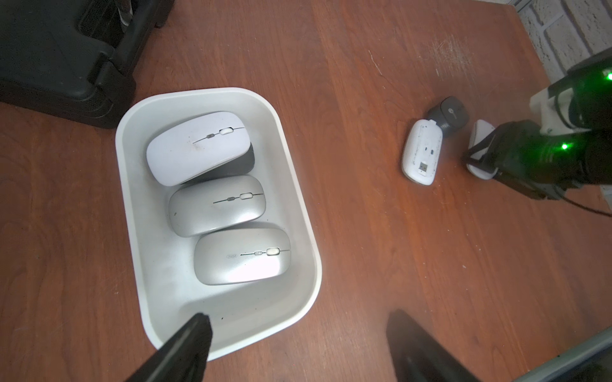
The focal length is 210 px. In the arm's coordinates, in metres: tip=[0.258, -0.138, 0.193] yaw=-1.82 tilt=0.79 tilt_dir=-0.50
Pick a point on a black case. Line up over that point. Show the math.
Black case: at (69, 54)
Going straight down, the gripper lands at: (266, 283)
Error right in the picture ≈ -0.209 m
Error up in the picture ≈ 0.211 m
Picture right, in the arm's axes = (cos(yaw), sin(yaw)) = (cos(-1.82), sin(-1.82)) = (-0.247, -0.969)
Picture up, in the arm's axes = (-sin(yaw), cos(yaw)) = (0.969, -0.247)
Move = error right · picture right + error up · picture up = -0.209 · (-0.247, -0.969) + 0.211 · (0.969, -0.247) = (0.256, 0.150) m
Target = tip + move = (0.258, -0.138) + (0.256, 0.150) = (0.514, 0.012) m
Length of the move = √(0.256² + 0.150²) = 0.297 m
Lined up before the move (within 0.02 m)? 0.297 ≥ 0.02, so no
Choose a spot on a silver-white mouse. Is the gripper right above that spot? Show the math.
Silver-white mouse: at (243, 255)
Going straight down, the gripper lands at: (266, 283)
Error right in the picture ≈ -0.029 m
Error up in the picture ≈ 0.031 m
Picture right, in the arm's axes = (cos(yaw), sin(yaw)) = (cos(-1.82), sin(-1.82)) = (-0.247, -0.969)
Picture up, in the arm's axes = (-sin(yaw), cos(yaw)) = (0.969, -0.247)
Move = error right · picture right + error up · picture up = -0.029 · (-0.247, -0.969) + 0.031 · (0.969, -0.247) = (0.037, 0.020) m
Target = tip + move = (0.258, -0.138) + (0.037, 0.020) = (0.295, -0.118) m
Length of the move = √(0.037² + 0.020²) = 0.042 m
Lined up (within 0.02 m)? 0.042 ≥ 0.02, so no
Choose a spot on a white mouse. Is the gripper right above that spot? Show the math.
White mouse: at (209, 139)
Going straight down, the gripper lands at: (266, 283)
Error right in the picture ≈ -0.074 m
Error up in the picture ≈ 0.145 m
Picture right, in the arm's axes = (cos(yaw), sin(yaw)) = (cos(-1.82), sin(-1.82)) = (-0.247, -0.969)
Picture up, in the arm's axes = (-sin(yaw), cos(yaw)) = (0.969, -0.247)
Move = error right · picture right + error up · picture up = -0.074 · (-0.247, -0.969) + 0.145 · (0.969, -0.247) = (0.159, 0.036) m
Target = tip + move = (0.258, -0.138) + (0.159, 0.036) = (0.417, -0.102) m
Length of the move = √(0.159² + 0.036²) = 0.163 m
Lined up (within 0.02 m)? 0.163 ≥ 0.02, so no
